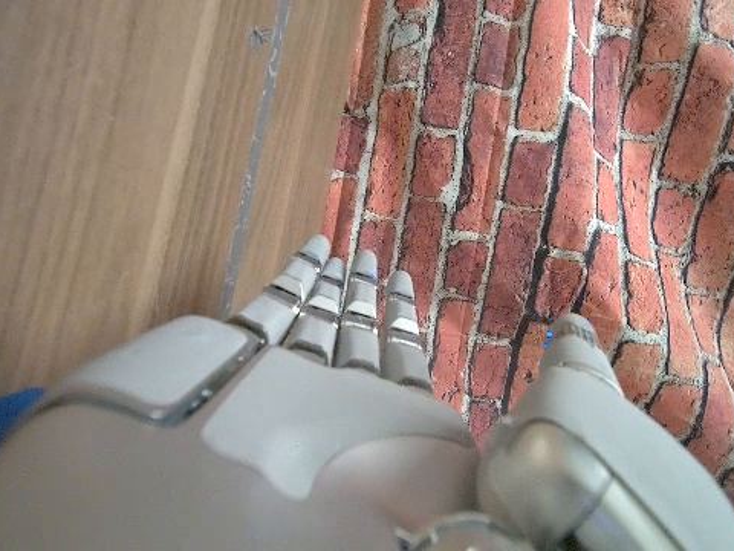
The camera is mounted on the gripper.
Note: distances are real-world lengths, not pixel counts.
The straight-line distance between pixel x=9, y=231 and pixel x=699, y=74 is 74.2 cm.
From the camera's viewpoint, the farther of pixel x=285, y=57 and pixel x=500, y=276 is pixel x=500, y=276.
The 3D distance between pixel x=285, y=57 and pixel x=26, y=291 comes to 23.2 cm.
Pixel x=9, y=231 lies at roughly 10.4 cm from the camera.
